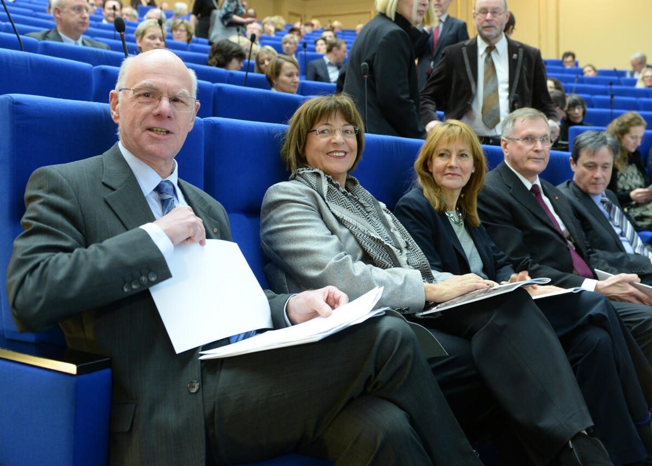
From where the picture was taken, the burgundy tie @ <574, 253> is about 9.7ft away.
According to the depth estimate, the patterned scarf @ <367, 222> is 8.1ft from the camera.
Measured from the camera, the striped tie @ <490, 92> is 11.9ft away.
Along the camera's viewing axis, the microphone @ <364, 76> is 10.5ft out.
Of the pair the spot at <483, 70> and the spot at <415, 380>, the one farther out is the spot at <483, 70>.
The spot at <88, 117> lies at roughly 6.9ft from the camera.
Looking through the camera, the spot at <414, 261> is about 8.1ft away.
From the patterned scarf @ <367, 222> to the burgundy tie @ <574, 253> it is 2.7ft.
